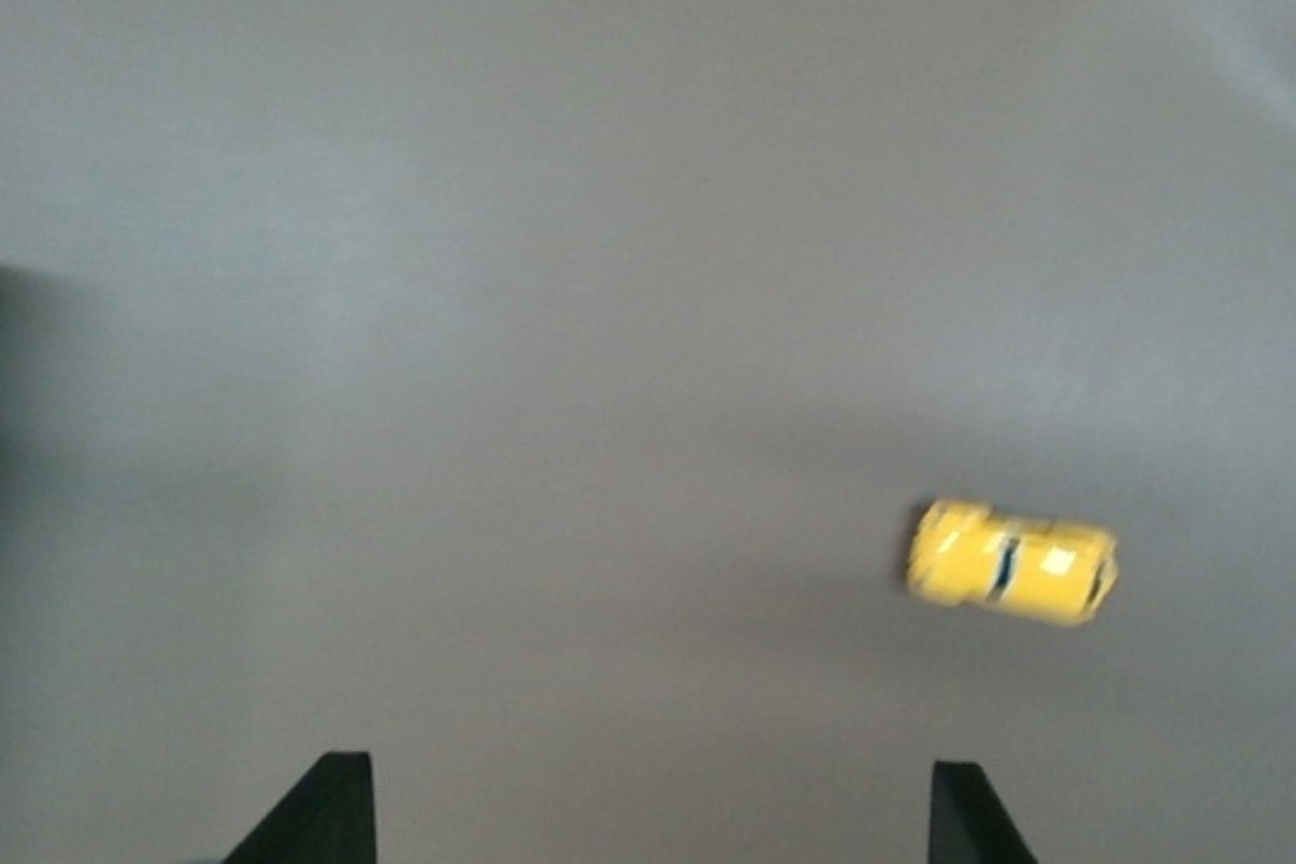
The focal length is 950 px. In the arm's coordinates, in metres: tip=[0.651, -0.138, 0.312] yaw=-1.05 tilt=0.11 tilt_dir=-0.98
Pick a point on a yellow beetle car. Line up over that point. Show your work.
Yellow beetle car: at (1050, 572)
Where the gripper would land: (625, 529)
Offset right in the image ≈ 0.210 m
Offset up in the image ≈ -0.026 m
Image right, in the arm's axes = (cos(yaw), sin(yaw)) = (cos(-1.05), sin(-1.05)) = (0.498, -0.867)
Image up, in the arm's axes = (-sin(yaw), cos(yaw)) = (0.867, 0.498)
Move = offset right * image right + offset up * image up = 0.210 * (0.498, -0.867) + (-0.026) * (0.867, 0.498) = (0.082, -0.195) m
Goal = tip + move = (0.651, -0.138) + (0.082, -0.195) = (0.733, -0.333) m
Distance to move = sqrt(0.082^2 + (-0.195)^2) = 0.212 m
Lined up before moving (within 0.02 m)? 0.212 >= 0.02, so no
